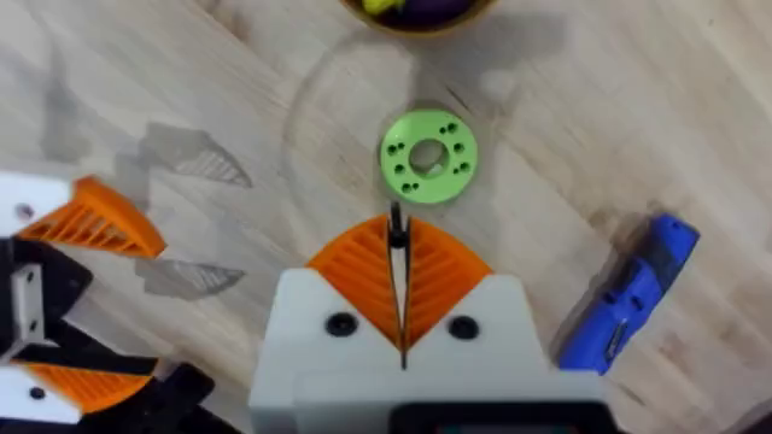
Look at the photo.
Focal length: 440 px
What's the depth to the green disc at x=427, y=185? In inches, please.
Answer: about 16.2 inches
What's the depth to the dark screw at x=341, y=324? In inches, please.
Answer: about 5.5 inches
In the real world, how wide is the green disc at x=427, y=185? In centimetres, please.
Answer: about 8.8 centimetres
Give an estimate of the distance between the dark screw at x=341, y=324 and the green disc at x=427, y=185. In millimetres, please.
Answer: about 282 millimetres
